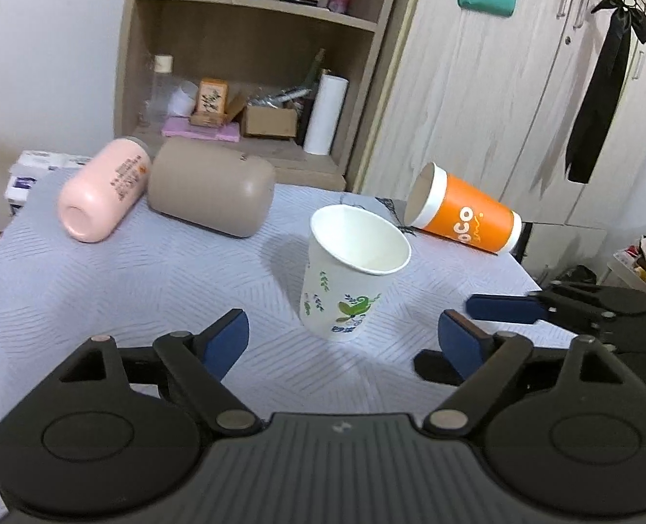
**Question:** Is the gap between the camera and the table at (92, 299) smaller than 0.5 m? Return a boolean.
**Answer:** true

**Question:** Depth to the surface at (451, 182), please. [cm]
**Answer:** That's 38.7 cm.

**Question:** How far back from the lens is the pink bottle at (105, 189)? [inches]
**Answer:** The camera is 10.1 in from the pink bottle at (105, 189).

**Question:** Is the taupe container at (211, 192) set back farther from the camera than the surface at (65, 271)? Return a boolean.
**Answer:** true

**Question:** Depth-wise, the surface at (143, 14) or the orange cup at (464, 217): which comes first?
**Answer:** The orange cup at (464, 217) is the nearer one.

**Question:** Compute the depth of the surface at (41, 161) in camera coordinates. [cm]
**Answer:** 68.7 cm or so.

